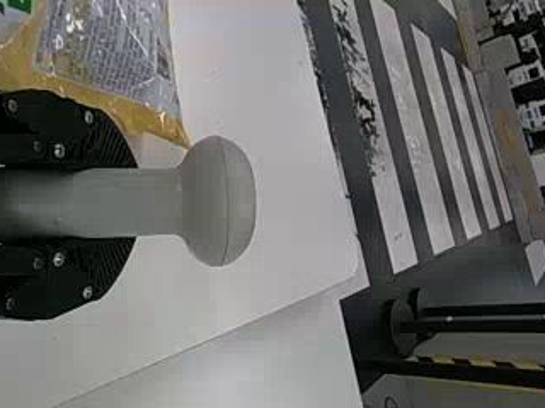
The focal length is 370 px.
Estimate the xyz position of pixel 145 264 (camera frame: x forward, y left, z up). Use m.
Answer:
(0.300, 0.105, -0.050)

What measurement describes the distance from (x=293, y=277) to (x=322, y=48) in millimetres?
2126

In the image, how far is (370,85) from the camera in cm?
269.0

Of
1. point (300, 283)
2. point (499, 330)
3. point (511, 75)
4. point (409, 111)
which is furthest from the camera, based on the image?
point (511, 75)

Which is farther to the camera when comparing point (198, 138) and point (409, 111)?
point (409, 111)

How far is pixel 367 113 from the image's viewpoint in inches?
99.92

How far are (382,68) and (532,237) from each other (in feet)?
13.365

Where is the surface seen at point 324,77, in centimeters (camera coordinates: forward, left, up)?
(221.1, -30.4, 75.4)

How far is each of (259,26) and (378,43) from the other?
2845 millimetres

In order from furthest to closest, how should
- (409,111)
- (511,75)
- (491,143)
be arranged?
(511,75) > (491,143) > (409,111)

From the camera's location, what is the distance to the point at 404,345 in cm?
212.9

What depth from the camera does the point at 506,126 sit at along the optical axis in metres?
6.203

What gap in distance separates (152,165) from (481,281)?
3968mm

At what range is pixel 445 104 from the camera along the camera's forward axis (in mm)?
4063

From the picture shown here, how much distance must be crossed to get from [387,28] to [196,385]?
3514 mm

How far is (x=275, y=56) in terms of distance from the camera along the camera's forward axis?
50.3 cm

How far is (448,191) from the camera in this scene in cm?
348.8

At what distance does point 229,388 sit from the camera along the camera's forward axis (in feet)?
1.248

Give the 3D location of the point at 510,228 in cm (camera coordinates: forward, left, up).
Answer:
(508.4, -313.9, -32.7)

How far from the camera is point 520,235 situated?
5.503 m

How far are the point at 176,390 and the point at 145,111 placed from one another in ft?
0.820

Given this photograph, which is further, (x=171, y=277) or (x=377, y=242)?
(x=377, y=242)

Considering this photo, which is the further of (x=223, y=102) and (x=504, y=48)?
(x=504, y=48)
